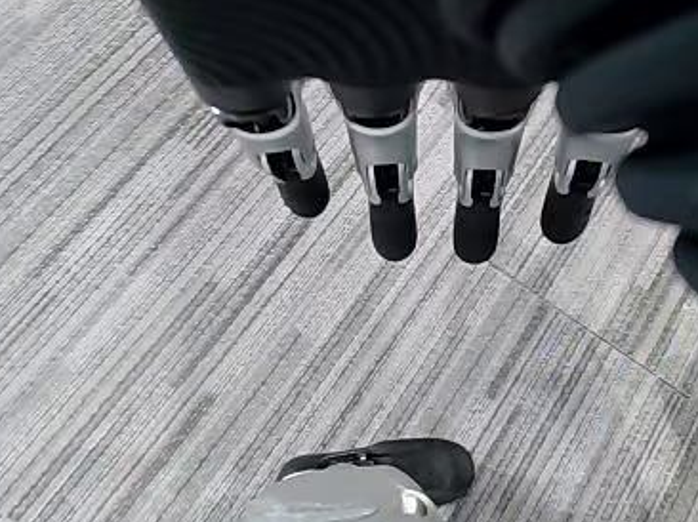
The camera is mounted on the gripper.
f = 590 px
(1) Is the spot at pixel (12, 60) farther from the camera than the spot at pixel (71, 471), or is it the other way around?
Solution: The spot at pixel (12, 60).
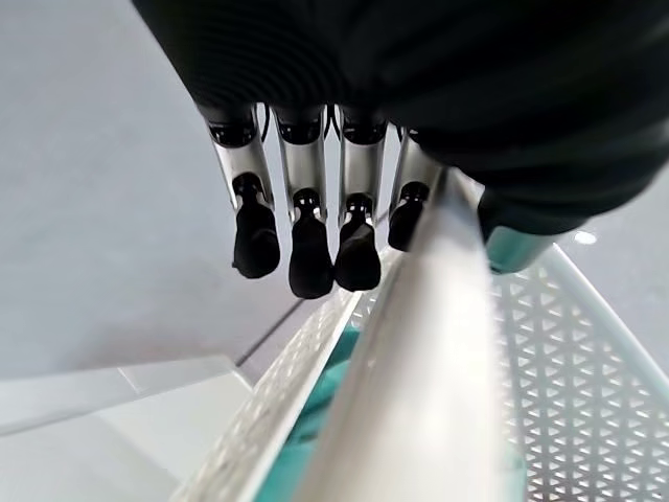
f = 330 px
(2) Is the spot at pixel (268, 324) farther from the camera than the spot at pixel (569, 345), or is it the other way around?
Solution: The spot at pixel (268, 324).
